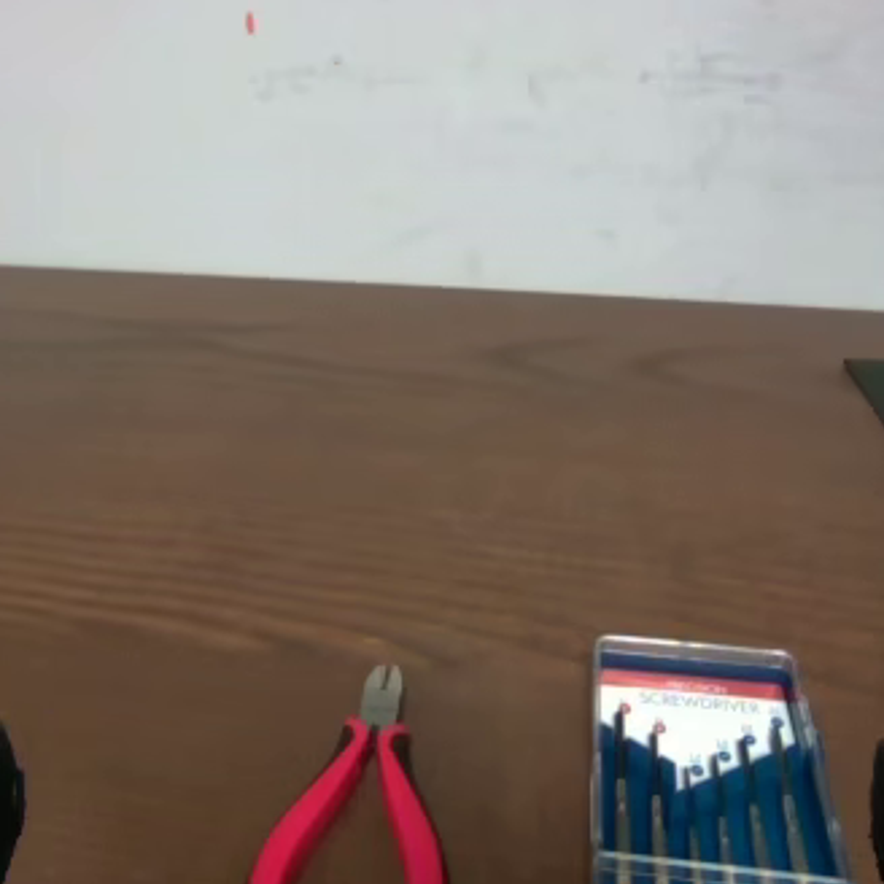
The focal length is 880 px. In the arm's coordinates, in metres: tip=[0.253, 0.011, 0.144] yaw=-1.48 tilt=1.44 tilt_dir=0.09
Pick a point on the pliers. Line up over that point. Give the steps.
Pliers: at (419, 834)
Spot straight below the gripper: below the image
Offset right in the image: about -0.006 m
Offset up in the image: about 0.090 m
Image right, in the arm's axes = (cos(yaw), sin(yaw)) = (cos(-1.48), sin(-1.48)) = (0.091, -0.996)
Image up, in the arm's axes = (-sin(yaw), cos(yaw)) = (0.996, 0.091)
Move = offset right * image right + offset up * image up = -0.006 * (0.091, -0.996) + 0.090 * (0.996, 0.091) = (0.089, 0.014) m
New position = tip + move = (0.253, 0.011) + (0.089, 0.014) = (0.342, 0.025) m
Length of the move = sqrt(0.089^2 + 0.014^2) = 0.090 m
Already lined up (within 0.02 m)? 0.090 >= 0.02, so no
